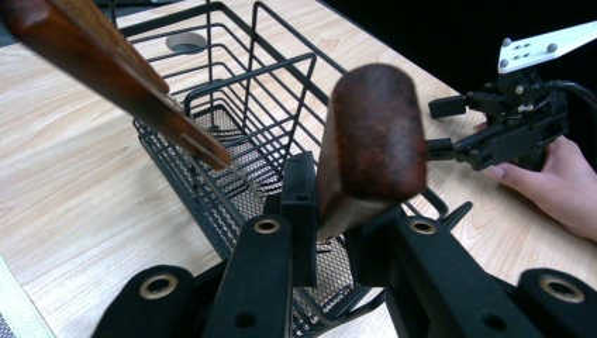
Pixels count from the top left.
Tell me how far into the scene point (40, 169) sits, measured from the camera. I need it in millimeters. Somewhere near 250 millimeters.
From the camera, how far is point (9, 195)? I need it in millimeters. Close to 234 millimeters.
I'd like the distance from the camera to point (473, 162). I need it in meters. The camera is 0.289 meters from point (473, 162).
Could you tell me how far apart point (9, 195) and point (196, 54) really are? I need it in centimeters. 23.5 centimeters or so.
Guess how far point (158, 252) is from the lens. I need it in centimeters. 23.0 centimeters.
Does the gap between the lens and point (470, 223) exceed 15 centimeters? yes
